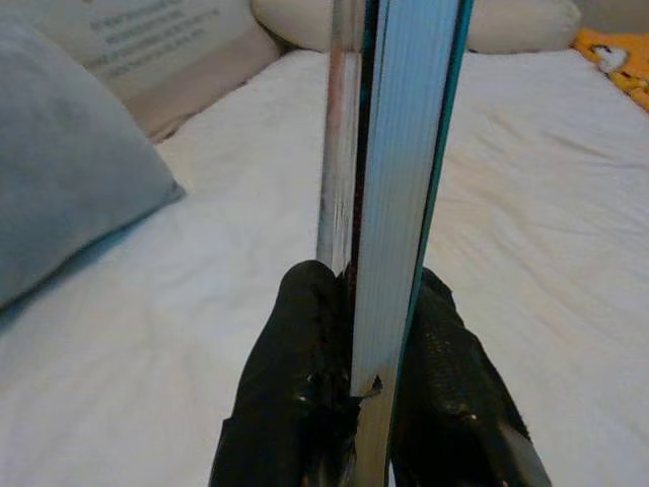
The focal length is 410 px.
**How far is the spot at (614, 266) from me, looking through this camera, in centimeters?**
Close to 36.0 centimeters.

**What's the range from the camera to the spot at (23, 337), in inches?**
Somewhere near 13.0 inches.

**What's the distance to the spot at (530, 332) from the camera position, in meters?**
The depth is 0.309 meters.

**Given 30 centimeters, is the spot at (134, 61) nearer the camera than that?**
nope

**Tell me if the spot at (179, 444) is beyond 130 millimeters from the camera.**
yep

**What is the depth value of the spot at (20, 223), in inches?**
It's about 13.0 inches away.

